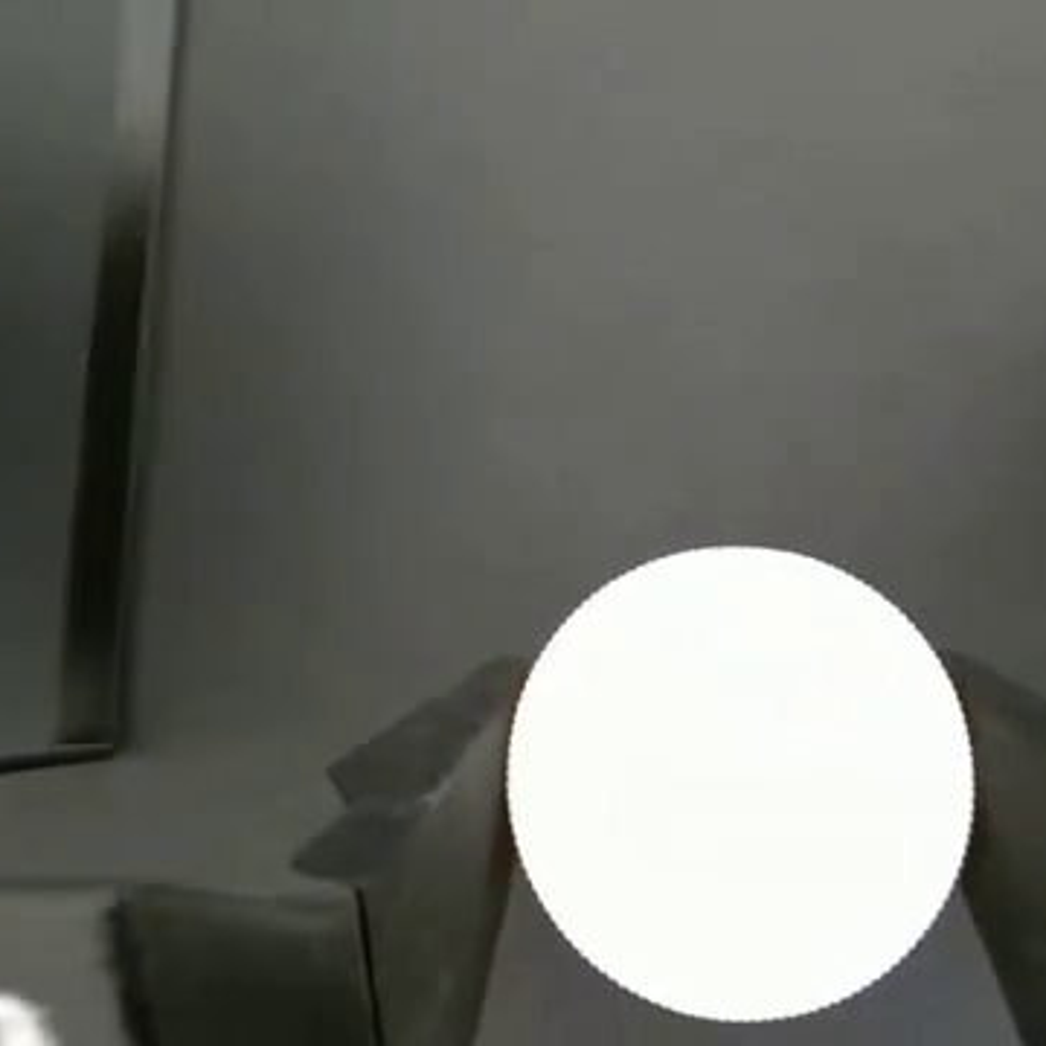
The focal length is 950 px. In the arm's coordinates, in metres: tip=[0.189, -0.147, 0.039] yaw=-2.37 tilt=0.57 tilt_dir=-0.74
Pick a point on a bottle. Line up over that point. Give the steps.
Bottle: pixel (739, 785)
Going straight down, the gripper lands at: (719, 688)
Error right in the picture ≈ 0.000 m
Error up in the picture ≈ -0.010 m
Picture right, in the arm's axes = (cos(yaw), sin(yaw)) = (cos(-2.37), sin(-2.37)) = (-0.717, -0.697)
Picture up, in the arm's axes = (-sin(yaw), cos(yaw)) = (0.697, -0.717)
Move = error right × picture right + error up × picture up = 0.000 × (-0.717, -0.697) + (-0.010) × (0.697, -0.717) = (-0.007, 0.007) m
New position = tip + move = (0.189, -0.147) + (-0.007, 0.007) = (0.182, -0.140) m
Length of the move = √((-0.007)² + 0.007²) = 0.010 m
Lined up to begin with (within 0.02 m)? 0.010 < 0.02, so yes
